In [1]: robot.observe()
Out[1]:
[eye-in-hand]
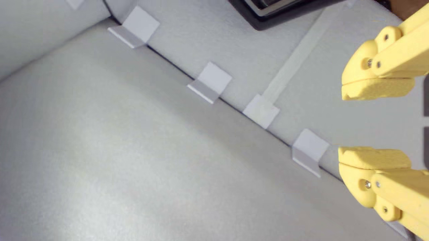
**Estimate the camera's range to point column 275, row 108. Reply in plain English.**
The camera is 53.2 cm from point column 275, row 108.

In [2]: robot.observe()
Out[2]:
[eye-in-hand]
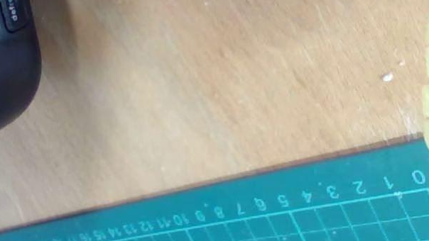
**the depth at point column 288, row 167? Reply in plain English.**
I'd estimate 30.0 cm.

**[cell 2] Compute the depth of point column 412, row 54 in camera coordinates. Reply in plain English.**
The camera is 25.3 cm from point column 412, row 54.

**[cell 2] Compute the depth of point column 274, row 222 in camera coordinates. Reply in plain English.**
31.8 cm.

